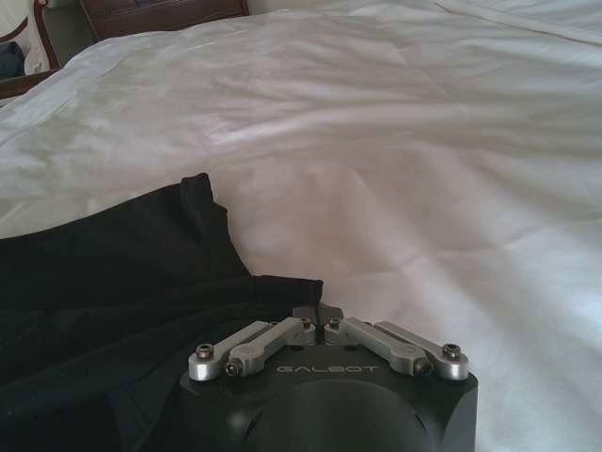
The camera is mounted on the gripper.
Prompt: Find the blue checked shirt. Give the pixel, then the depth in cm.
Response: Not in frame

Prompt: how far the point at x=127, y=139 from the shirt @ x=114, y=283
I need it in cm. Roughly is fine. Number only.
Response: 32

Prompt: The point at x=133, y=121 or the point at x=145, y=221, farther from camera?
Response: point at x=133, y=121

